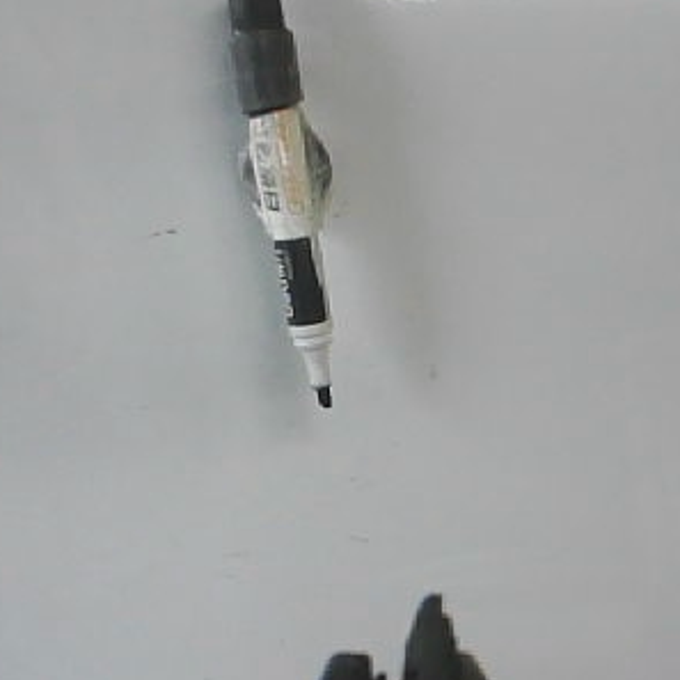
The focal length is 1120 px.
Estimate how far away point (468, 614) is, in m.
0.44
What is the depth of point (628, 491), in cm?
43.0
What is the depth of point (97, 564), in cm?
42.3
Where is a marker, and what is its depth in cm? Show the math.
Location: (285, 186)
Opposite edges: (252, 196), (330, 187)
Span in pixels = √((330 - 252)² + (196 - 187)²) = 79 px
Physical span ≈ 2.7 cm
Distance from the camera = focal length × physical span / span in pixels = 1120 × 2.7 / 79 = 38.3 cm
